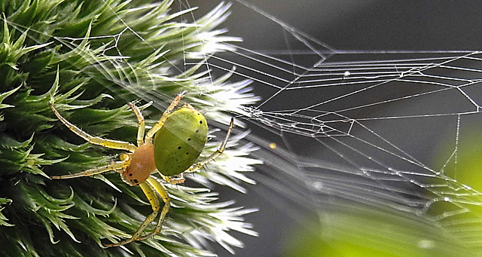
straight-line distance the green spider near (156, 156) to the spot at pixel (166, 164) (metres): 0.001
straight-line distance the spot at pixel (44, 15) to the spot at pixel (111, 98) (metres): 0.008
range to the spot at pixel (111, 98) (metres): 0.056
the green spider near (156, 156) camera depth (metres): 0.050
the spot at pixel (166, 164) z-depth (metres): 0.049
